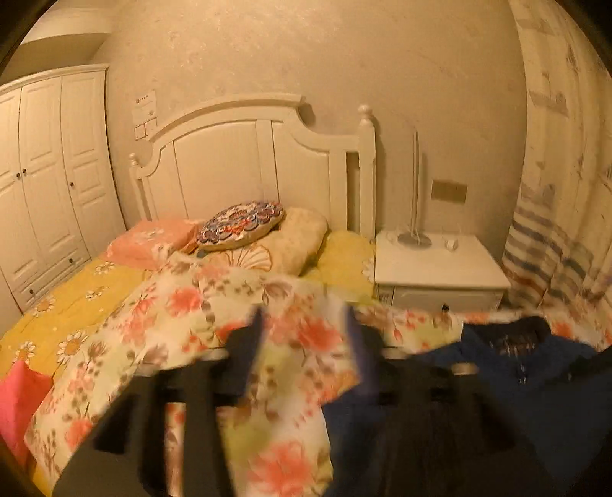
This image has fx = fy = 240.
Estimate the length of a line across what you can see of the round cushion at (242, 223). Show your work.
Physical size ≈ 37.3 cm
Opposite edges: (195, 241), (284, 209)
Size in pixels = √((284 − 195)² + (241 − 209)²) = 95 px
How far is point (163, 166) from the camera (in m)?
1.17
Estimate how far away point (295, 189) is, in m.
1.04
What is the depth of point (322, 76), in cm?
80.2
